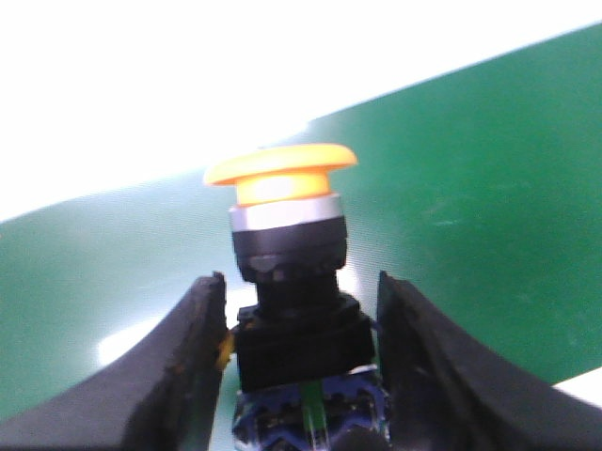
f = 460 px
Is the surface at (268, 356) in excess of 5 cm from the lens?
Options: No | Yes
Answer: Yes
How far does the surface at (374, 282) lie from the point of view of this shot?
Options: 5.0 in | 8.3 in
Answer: 8.3 in
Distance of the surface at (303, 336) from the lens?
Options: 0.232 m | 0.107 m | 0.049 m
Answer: 0.107 m
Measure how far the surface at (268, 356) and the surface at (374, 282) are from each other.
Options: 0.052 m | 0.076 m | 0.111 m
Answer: 0.111 m
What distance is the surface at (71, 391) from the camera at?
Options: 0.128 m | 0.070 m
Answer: 0.070 m
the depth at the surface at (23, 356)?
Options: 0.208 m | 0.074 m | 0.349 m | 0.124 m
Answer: 0.208 m
